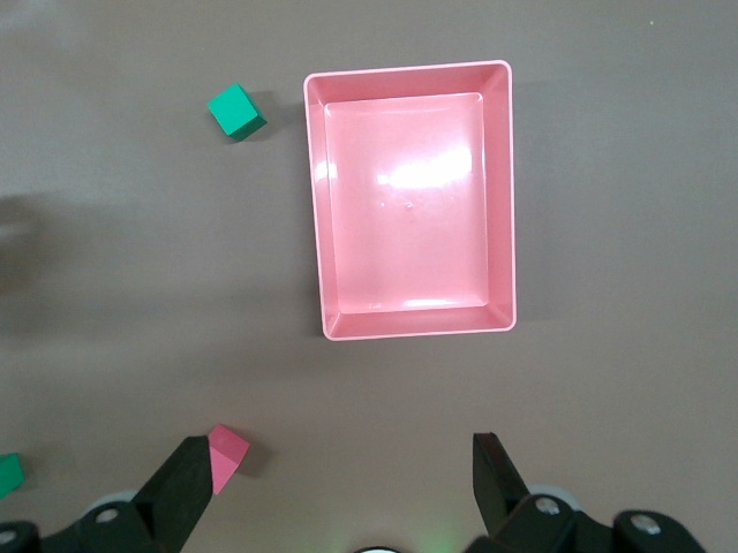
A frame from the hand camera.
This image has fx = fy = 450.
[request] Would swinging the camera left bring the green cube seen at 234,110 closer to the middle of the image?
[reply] yes
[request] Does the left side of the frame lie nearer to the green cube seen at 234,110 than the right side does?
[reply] yes
